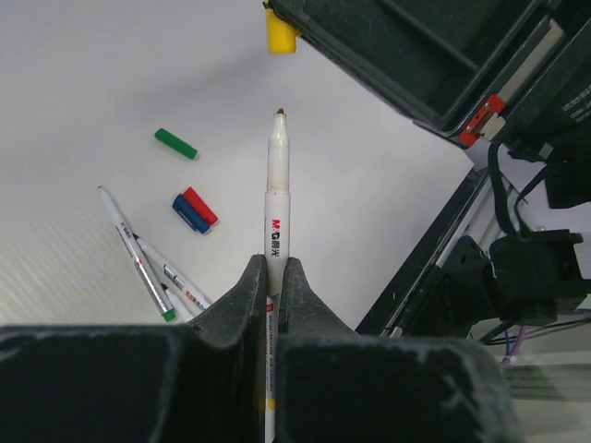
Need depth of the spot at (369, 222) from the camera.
From the lens, the spot at (369, 222) is about 0.445 metres away.
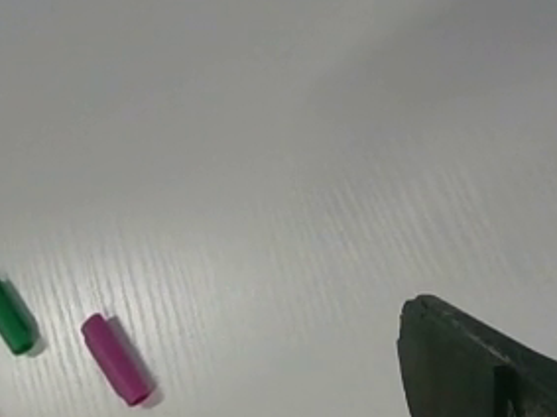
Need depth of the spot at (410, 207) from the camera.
From the lens, the spot at (410, 207) is about 0.300 metres away.
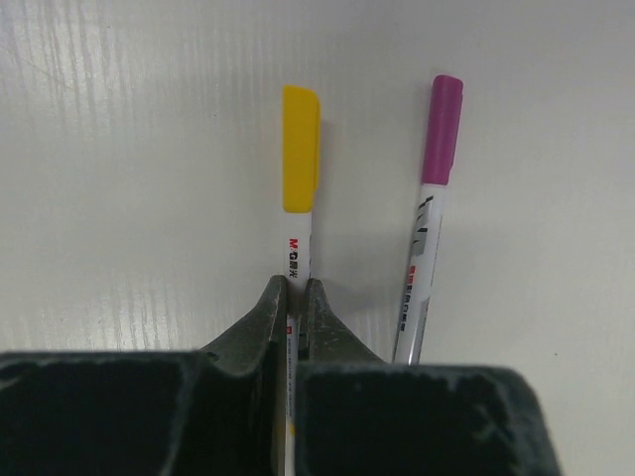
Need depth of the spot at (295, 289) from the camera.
From the lens, the spot at (295, 289) is about 0.129 metres away.
